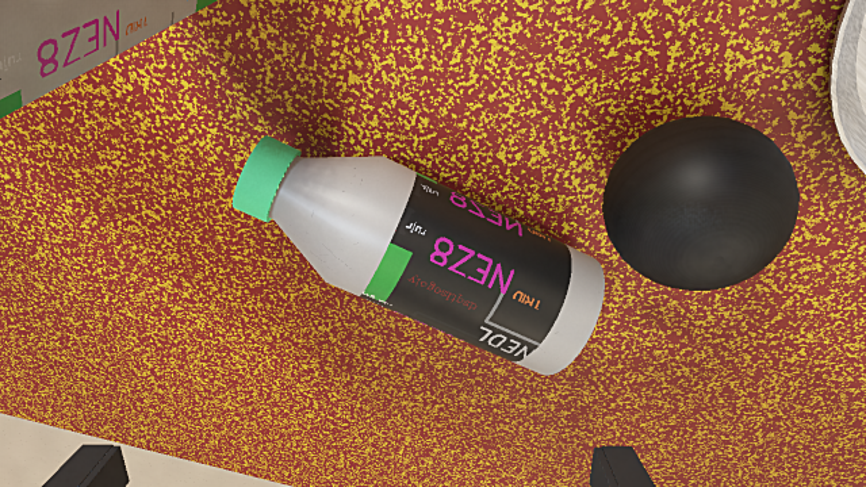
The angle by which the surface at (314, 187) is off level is 58 degrees.
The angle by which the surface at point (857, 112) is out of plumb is 66 degrees.
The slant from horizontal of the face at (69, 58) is 90 degrees.
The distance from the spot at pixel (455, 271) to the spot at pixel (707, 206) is 3.2 in.
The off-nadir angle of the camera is 40 degrees.
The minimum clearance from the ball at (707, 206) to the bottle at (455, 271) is 0.5 in.
